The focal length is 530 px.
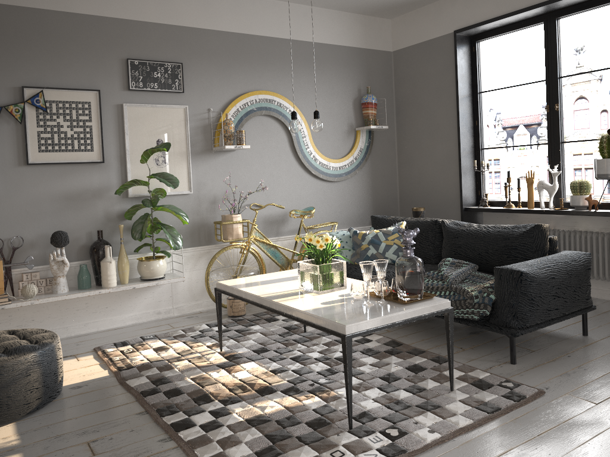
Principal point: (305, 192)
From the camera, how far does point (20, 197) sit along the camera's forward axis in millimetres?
4081

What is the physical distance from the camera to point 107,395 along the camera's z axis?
119 inches

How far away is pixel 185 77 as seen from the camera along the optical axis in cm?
482

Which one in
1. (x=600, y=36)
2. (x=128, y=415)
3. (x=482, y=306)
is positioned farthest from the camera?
(x=600, y=36)

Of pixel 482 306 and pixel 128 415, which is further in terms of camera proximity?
pixel 482 306

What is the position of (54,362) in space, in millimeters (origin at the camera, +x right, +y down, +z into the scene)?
(-1398, 951, 2942)

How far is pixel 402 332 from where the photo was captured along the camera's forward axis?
3943 millimetres

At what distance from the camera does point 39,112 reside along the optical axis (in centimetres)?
413

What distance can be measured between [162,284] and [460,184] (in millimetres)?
3114

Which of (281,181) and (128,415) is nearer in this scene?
(128,415)

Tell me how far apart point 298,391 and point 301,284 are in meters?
0.62

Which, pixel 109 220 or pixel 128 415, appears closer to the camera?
pixel 128 415

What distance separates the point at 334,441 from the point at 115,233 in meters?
2.86

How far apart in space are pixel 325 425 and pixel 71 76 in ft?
11.1

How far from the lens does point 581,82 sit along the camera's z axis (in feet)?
116

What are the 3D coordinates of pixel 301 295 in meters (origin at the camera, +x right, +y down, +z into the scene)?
(-0.02, 0.60, 3.08)

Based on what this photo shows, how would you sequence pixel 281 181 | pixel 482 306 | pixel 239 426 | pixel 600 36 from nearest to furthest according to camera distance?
pixel 239 426
pixel 482 306
pixel 281 181
pixel 600 36

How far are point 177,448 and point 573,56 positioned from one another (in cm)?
3954

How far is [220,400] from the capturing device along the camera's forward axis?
2830 mm

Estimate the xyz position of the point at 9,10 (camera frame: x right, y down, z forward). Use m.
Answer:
(-2.27, -1.40, 4.04)

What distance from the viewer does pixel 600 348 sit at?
134 inches

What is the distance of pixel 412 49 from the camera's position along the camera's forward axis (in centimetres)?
597

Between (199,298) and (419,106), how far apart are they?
10.4ft
